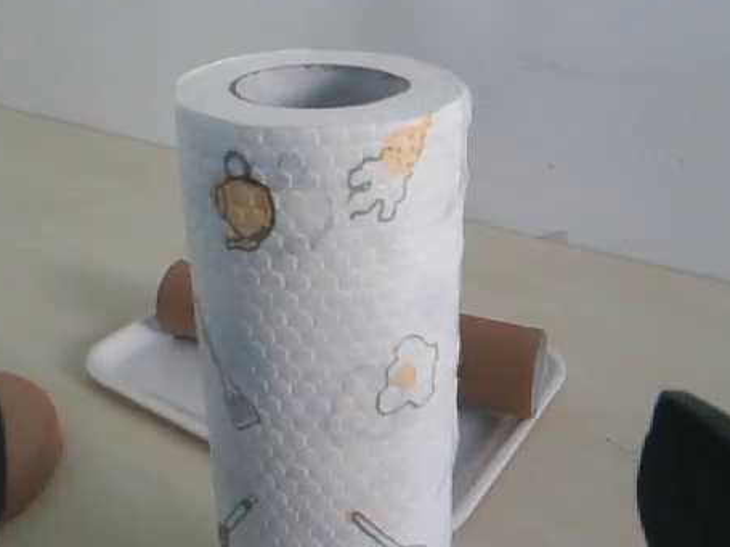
### Is the tray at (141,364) leftward or rightward of the gripper? Return JSON.
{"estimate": "left"}

### How far are the pincers' tips from the roll at (324,172), in m? Return JSON.
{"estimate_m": 0.079}

### How far ahead of the fingertips is the tray, measured along the gripper's pointing direction, in m? Return JSON.
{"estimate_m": 0.344}

